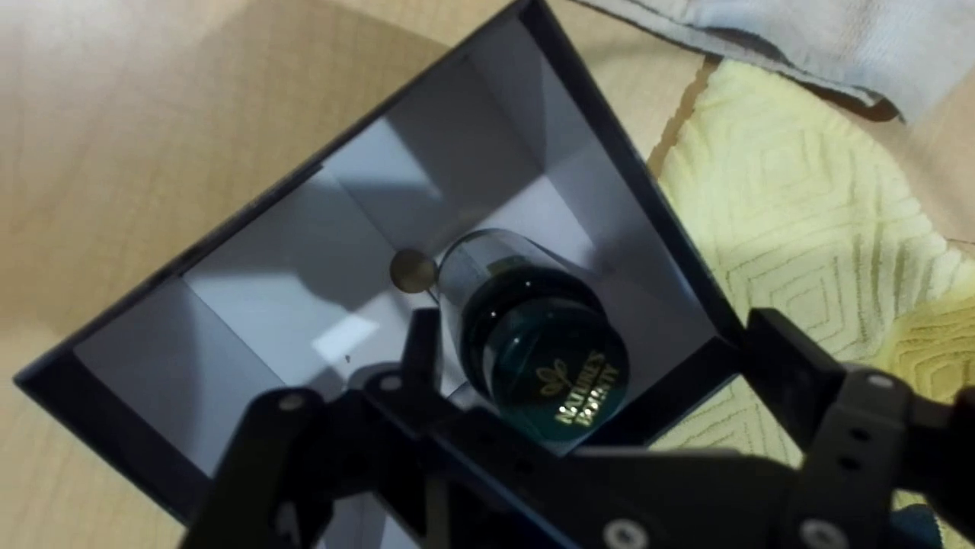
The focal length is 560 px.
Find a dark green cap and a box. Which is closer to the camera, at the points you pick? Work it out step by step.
Dark green cap: pixel (557, 364), depth ≈ 15.5 cm
Box: pixel (492, 147), depth ≈ 23.9 cm
Depths: 15.5 < 23.9
Closer to the camera: dark green cap
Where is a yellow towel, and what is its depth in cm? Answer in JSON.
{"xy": [820, 245], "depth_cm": 27.8}
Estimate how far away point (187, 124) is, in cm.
21.8
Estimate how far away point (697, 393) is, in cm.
16.4
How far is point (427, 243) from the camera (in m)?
0.244
